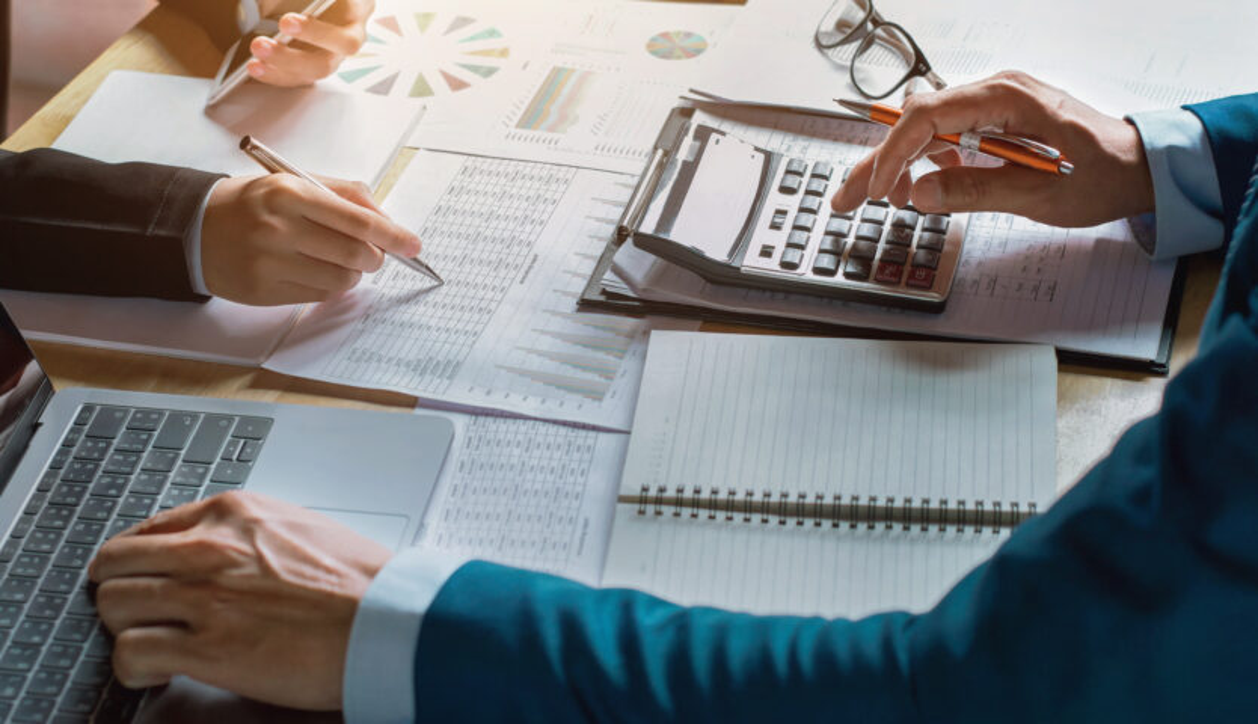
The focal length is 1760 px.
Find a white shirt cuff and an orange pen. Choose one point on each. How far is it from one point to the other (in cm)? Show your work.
White shirt cuff: pixel (1178, 186), depth ≈ 91.0 cm
Orange pen: pixel (978, 141), depth ≈ 92.0 cm
Offset across the image ≈ 10.5 cm
Depth offset = 92.0 − 91.0 = 1.0 cm
Total distance = √(offset across the image² + depth offset²) = √(10.5² + 1.0²) = 10.5 cm
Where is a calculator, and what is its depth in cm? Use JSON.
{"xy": [783, 223], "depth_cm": 92.4}
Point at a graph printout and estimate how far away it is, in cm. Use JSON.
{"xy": [487, 297], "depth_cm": 94.3}
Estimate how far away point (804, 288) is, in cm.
90.0
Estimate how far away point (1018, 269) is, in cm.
91.1
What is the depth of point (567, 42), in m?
1.136
